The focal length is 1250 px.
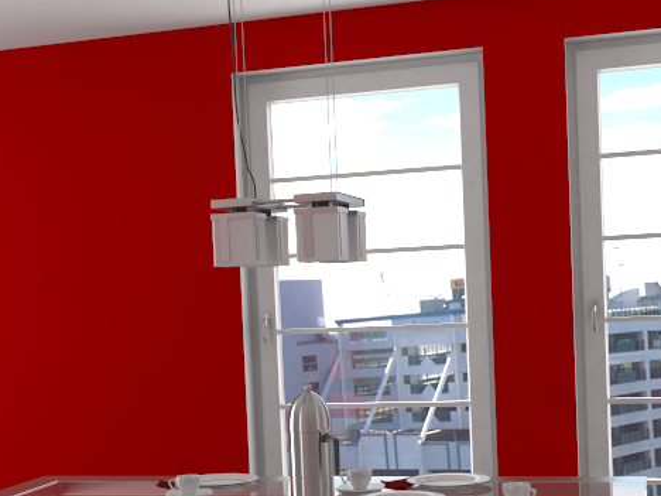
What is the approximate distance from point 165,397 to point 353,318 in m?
0.85

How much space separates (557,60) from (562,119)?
0.22m

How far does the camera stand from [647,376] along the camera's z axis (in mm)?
4809

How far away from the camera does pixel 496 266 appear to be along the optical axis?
4834 millimetres

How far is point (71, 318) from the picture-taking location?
5.25 metres

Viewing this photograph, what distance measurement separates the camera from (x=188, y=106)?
5147 millimetres

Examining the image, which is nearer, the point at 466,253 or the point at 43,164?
the point at 466,253

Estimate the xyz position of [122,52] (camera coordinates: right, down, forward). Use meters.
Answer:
(-0.86, -0.80, 5.22)

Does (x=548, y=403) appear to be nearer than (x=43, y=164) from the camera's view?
Yes

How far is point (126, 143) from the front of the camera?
5.21 metres

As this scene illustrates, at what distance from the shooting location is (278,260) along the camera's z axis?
3.09m

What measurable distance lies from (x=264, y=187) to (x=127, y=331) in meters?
0.83

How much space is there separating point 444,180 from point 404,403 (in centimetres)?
90

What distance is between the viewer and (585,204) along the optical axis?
487 centimetres

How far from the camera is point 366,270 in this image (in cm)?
508

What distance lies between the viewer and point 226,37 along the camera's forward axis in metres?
5.11

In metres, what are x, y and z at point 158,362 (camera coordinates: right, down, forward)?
(-0.71, 0.47, 5.15)

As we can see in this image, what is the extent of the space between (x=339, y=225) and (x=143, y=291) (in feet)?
8.05

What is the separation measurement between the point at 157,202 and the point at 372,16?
114 centimetres

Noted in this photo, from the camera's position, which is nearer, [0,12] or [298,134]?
[0,12]

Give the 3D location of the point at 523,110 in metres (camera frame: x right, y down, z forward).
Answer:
(0.72, -0.51, 4.82)
